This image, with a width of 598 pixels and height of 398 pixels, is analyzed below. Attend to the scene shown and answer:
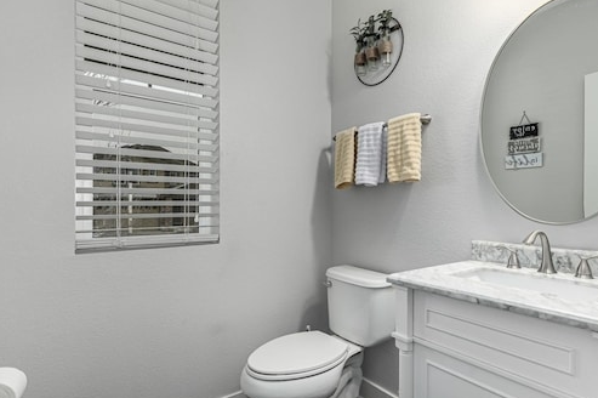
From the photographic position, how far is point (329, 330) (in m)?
2.09

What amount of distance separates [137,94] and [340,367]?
4.72 feet

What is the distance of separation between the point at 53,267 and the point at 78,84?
72 centimetres

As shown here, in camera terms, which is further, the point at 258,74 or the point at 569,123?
the point at 258,74

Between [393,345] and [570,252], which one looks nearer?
[570,252]

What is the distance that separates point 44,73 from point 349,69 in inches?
55.4

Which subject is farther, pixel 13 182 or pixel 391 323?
pixel 391 323

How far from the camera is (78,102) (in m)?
1.46

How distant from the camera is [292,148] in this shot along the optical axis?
6.51ft

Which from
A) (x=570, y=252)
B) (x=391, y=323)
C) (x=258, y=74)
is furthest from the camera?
(x=258, y=74)

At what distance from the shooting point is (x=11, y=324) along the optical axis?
4.36 feet

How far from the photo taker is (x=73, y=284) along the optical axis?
143 cm

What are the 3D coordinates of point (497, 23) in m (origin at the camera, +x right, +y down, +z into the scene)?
(0.76, -0.67, 1.29)

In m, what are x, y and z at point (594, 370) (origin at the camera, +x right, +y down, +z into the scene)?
(0.62, 0.36, 0.67)

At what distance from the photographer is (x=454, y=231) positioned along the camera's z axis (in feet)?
4.68

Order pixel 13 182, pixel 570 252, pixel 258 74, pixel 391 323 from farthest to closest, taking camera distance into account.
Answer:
1. pixel 258 74
2. pixel 391 323
3. pixel 13 182
4. pixel 570 252

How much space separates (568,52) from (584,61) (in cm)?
6

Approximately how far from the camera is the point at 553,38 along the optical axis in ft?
3.73

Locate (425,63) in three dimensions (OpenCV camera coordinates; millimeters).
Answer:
(581, -616, 1564)

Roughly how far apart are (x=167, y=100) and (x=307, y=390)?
1368 millimetres

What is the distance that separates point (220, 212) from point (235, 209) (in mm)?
85

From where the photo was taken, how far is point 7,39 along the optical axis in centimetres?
133

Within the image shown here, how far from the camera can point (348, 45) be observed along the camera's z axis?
200cm
